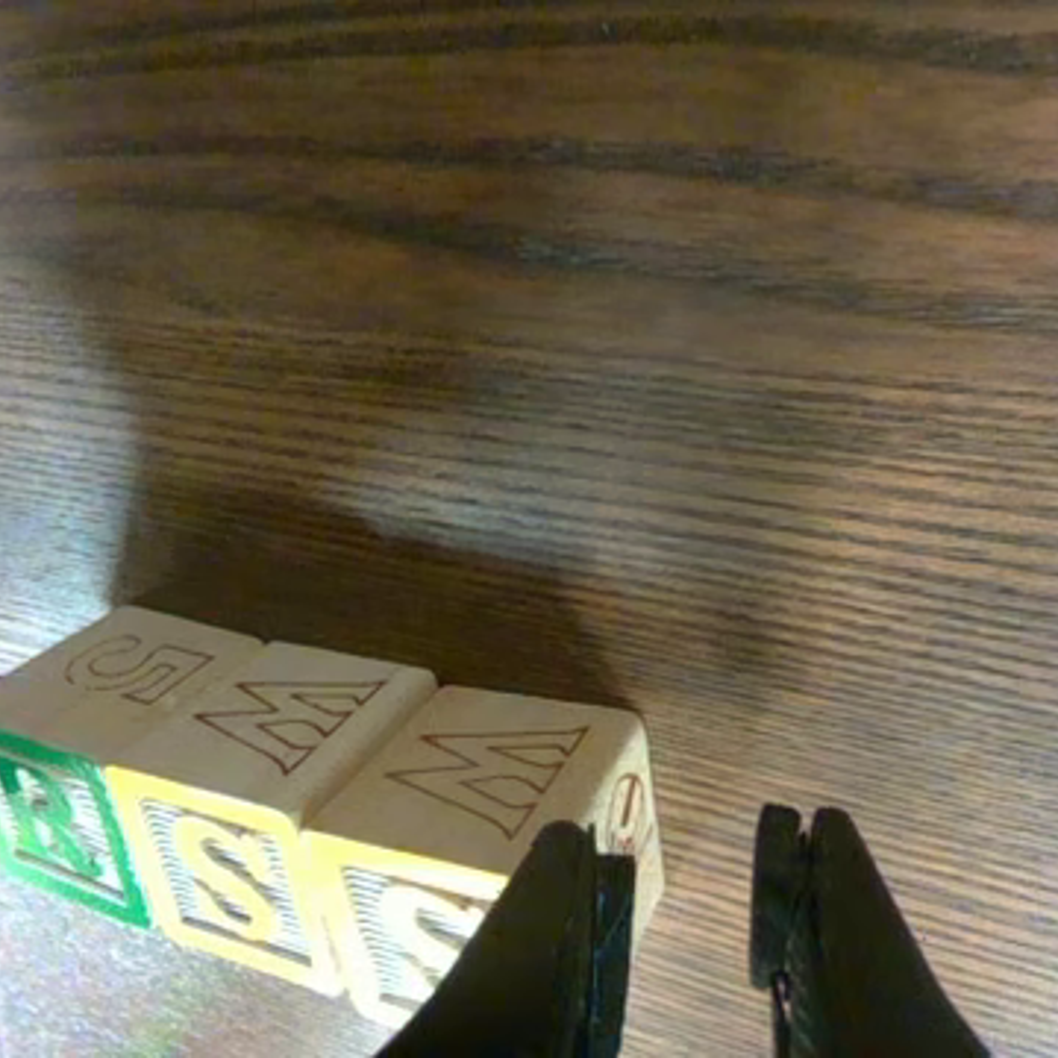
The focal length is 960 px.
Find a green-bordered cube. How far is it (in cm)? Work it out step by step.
Position in the image: (48, 721)
Edges: (23, 877), (131, 610)
Size in the image = √((131 - 23)² + (877 - 610)²) = 288 px
True size ≈ 4.0 cm
Depth = focal length × true size / size in the image = 960 × 4.0 / 288 = 13.3 cm
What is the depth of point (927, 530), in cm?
9.7
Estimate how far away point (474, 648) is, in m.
0.13
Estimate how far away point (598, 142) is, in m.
0.09
